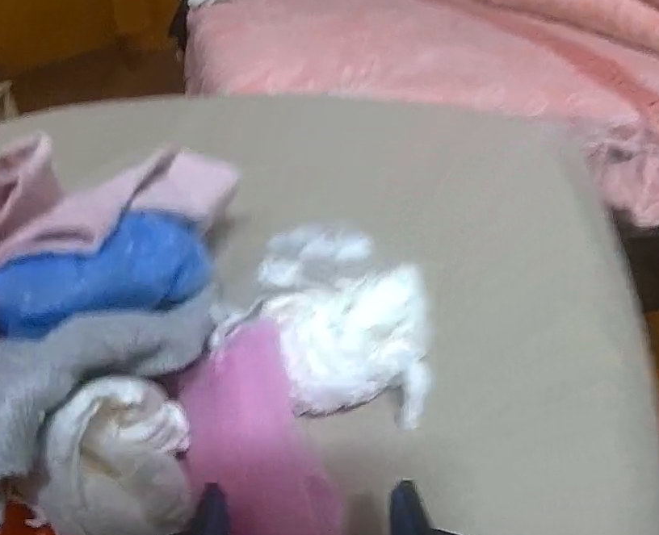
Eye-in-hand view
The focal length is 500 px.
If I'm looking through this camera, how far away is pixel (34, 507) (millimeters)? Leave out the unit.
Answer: 95
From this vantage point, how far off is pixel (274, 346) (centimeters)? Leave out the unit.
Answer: 15.4
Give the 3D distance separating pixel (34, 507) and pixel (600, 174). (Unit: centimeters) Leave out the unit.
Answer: 79.2
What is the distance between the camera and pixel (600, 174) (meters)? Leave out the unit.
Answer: 0.680
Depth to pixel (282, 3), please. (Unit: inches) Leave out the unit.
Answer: 43.3
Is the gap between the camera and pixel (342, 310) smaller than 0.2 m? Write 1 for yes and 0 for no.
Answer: 1
